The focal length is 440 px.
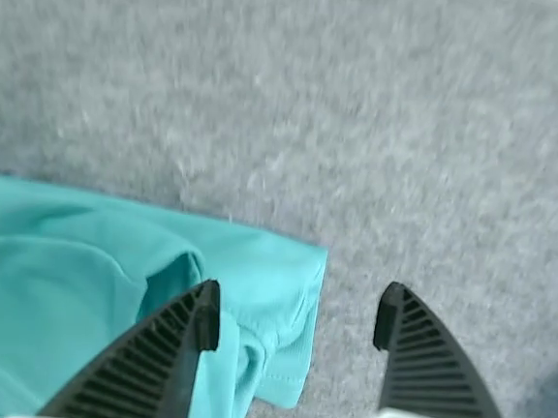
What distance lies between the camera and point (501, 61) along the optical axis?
10.77 inches

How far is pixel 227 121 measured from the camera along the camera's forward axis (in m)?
0.247

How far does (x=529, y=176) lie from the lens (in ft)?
0.839

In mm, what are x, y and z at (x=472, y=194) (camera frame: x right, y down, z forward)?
(107, -8, 250)

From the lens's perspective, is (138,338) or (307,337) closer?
(138,338)

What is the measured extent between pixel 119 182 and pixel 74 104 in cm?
5.3

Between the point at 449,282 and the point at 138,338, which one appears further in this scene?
the point at 449,282

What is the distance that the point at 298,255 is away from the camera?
0.217 metres

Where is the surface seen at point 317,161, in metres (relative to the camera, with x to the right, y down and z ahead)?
(0.021, -0.027, 0.246)

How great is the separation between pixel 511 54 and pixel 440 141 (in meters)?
0.077

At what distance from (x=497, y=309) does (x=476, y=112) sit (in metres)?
0.112

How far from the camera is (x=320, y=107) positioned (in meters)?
0.255

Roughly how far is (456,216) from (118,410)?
211 mm

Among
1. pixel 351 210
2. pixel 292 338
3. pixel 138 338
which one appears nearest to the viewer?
pixel 138 338

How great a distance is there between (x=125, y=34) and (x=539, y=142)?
248 millimetres

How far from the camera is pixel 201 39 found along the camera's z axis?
0.849 ft

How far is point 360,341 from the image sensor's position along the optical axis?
224 mm

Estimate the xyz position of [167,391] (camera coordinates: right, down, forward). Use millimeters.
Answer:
(-22, 36, 87)

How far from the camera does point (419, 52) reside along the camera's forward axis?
0.887ft

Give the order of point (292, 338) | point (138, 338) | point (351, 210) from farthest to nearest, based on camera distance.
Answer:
point (351, 210)
point (292, 338)
point (138, 338)

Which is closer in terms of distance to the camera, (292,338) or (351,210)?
(292,338)

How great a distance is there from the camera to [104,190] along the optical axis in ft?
0.757
